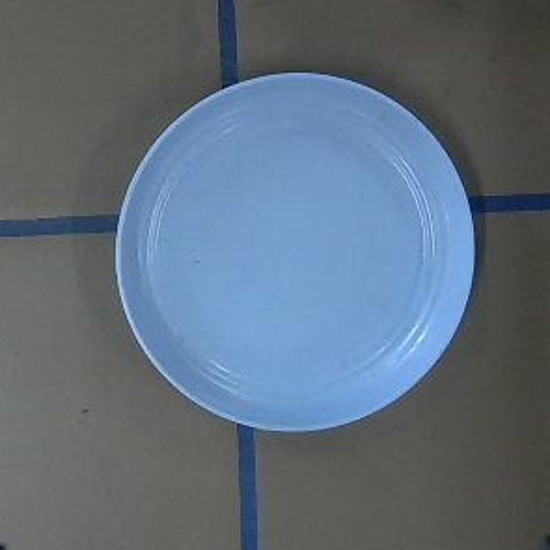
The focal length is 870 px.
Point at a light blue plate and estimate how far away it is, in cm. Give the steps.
Location: (297, 228)
Opposite edges: (295, 73), (295, 429)
Apparent size = 429 − 73 = 356 px
Real size ≈ 20.1 cm
Distance = focal length × real size / apparent size = 870 × 20.1 / 356 = 49.1 cm
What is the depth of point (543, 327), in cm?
51.4
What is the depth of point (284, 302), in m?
0.503
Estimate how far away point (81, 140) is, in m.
0.497
